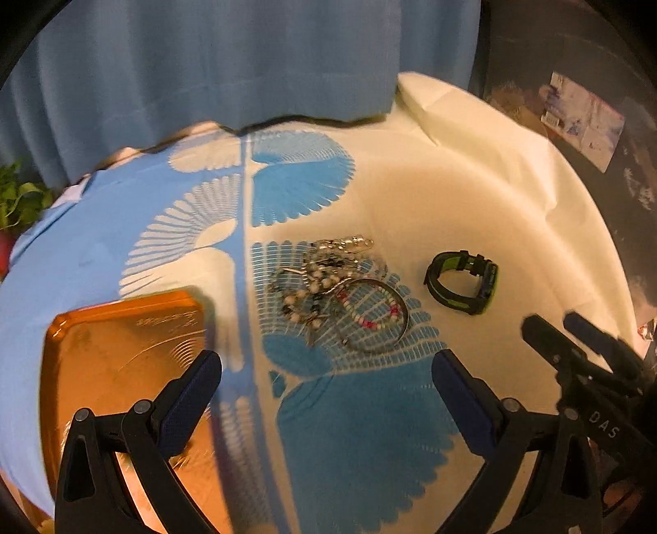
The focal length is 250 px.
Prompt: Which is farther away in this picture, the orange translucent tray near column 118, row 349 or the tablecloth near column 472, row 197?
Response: tablecloth

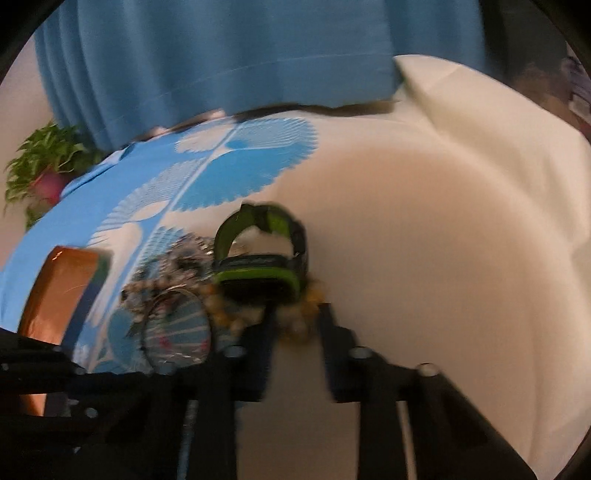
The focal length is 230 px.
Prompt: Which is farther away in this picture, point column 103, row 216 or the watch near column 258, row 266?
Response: point column 103, row 216

